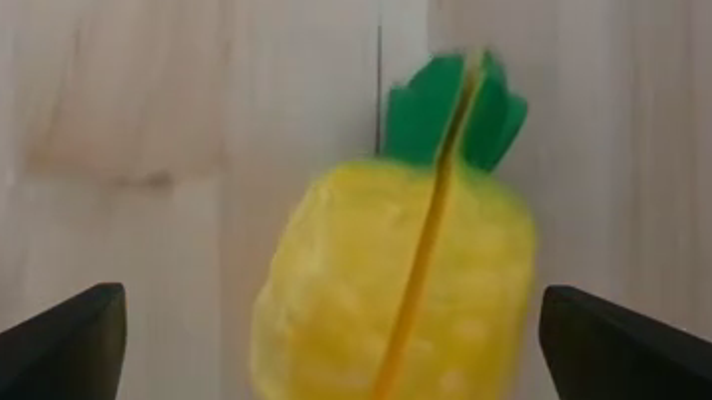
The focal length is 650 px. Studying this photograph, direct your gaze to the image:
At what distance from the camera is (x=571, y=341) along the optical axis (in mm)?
102

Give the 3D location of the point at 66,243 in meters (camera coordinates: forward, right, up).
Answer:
(0.146, -0.069, -0.010)

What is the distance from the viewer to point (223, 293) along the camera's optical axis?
0.152 m

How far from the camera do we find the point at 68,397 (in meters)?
0.080

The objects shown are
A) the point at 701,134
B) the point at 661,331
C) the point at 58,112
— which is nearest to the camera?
the point at 661,331

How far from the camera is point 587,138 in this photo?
6.71 inches

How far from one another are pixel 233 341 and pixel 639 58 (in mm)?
125

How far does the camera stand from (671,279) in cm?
17.6

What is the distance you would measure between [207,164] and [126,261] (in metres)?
0.030

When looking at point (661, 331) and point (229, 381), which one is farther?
point (229, 381)

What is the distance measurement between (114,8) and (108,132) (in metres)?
0.029

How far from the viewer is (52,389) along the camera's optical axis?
0.075 metres

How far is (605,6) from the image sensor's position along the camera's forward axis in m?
0.172

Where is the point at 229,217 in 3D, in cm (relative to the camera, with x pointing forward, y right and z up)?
(15.3, -3.1, -0.4)

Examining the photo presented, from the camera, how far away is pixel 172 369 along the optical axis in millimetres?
151

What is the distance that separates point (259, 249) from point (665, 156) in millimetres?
107

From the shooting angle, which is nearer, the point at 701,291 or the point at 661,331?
the point at 661,331

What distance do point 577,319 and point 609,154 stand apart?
84 millimetres

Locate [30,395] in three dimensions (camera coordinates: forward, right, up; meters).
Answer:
(0.070, -0.037, -0.022)

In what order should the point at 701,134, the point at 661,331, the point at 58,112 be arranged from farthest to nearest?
the point at 701,134 → the point at 58,112 → the point at 661,331

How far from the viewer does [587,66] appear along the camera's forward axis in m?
0.171

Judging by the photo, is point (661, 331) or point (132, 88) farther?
point (132, 88)

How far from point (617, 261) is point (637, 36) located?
0.189 ft
